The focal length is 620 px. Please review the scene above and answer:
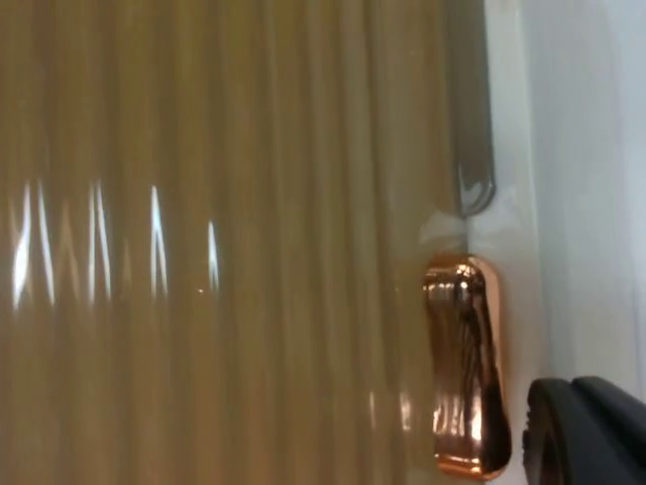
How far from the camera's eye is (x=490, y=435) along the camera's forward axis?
0.387 ft

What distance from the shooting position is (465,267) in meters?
0.12
